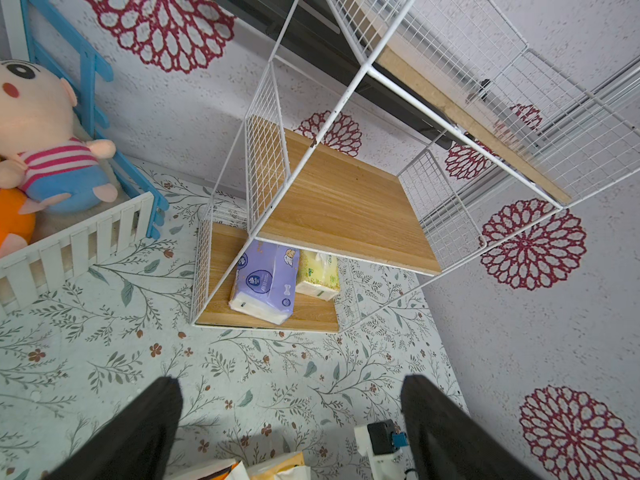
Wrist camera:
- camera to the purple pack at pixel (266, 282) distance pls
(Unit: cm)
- The distance between the lens and the purple pack at pixel (266, 282) is 44.0 centimeters.
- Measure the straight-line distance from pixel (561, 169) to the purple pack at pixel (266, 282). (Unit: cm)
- Measured in 3D, the distance from pixel (561, 169) to the purple pack at pixel (266, 282) is 72.8 centimeters.
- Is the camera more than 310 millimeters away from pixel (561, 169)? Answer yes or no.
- Yes
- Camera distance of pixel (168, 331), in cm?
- The depth of pixel (168, 331) is 38.2 centimeters.
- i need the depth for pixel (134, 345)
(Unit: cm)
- The range from the camera to pixel (134, 345) is 34.9 centimeters.
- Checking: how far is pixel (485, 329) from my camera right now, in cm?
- The estimated depth of pixel (485, 329) from the camera is 74.2 centimeters.
